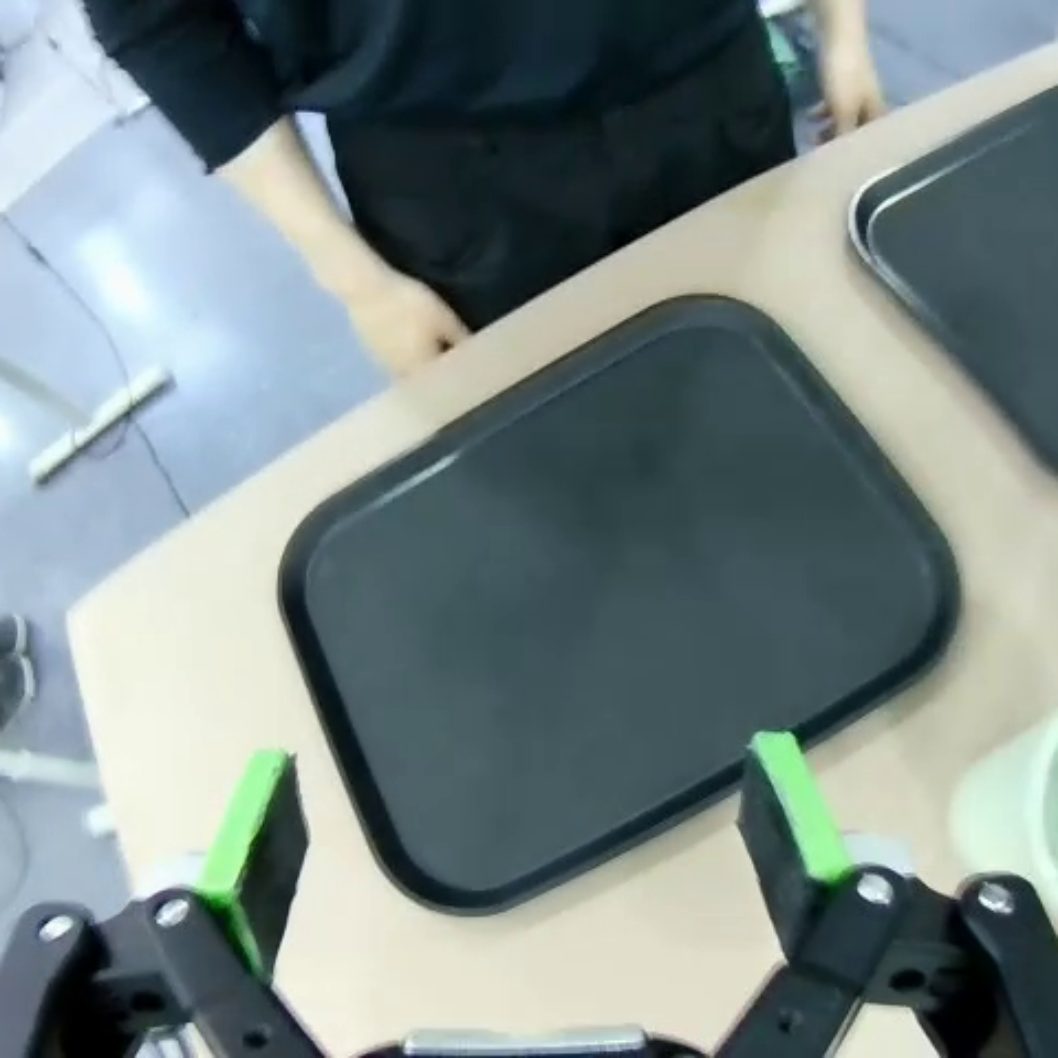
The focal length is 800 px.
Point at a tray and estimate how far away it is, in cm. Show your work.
Location: (660, 556)
Edges: (335, 755), (873, 443)
Apparent span = sqrt((873 - 335)^2 + (755 - 443)^2) = 622 px
True span: about 34.3 cm
Depth = focal length * true span / apparent span = 800 * 34.3 / 622 = 44.1 cm
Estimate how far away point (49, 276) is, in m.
2.198
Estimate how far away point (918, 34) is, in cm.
152.0
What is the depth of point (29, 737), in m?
1.570
